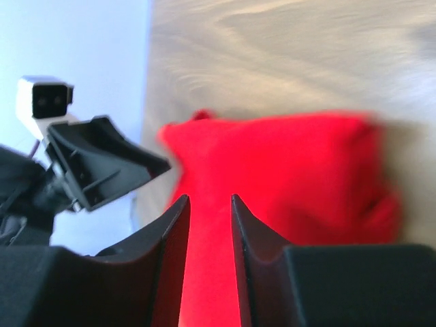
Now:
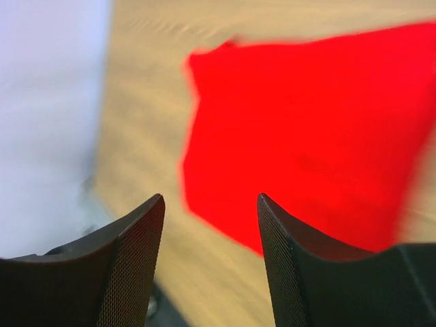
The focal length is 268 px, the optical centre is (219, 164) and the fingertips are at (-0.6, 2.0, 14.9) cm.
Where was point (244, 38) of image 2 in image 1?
[213, 113]
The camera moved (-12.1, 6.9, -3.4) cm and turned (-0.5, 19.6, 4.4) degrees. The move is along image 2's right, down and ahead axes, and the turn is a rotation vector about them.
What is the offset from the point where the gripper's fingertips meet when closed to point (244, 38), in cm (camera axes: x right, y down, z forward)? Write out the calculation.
In image 1: (213, 113)
Lens distortion: small
Without the rotation = (213, 113) rotated by (0.5, -19.6, -4.4) degrees = (112, 111)
Parallax in x = 112 − 244 = -132 px
Pixels from centre = 112 − 219 = -107 px
Depth = (focal length × move right − pixels from centre × move ahead) ÷ parallax = (268 × (-12.1) − (-107) × (-3.4)) ÷ (-132) = (-3242.8 − 363.8) ÷ (-132) = -3606.6 ÷ (-132) = 27.3 cm
Right of the camera ≈ 2.6 cm
Down from the camera ≈ -13.0 cm
Offset = (right, down, depth) − fingertips = (2.6, -13.0, 27.3) − (-0.6, 2.0, 14.9) = (3.2, -15.0, 12.4) cm
Is that point where the fingertips would close? no
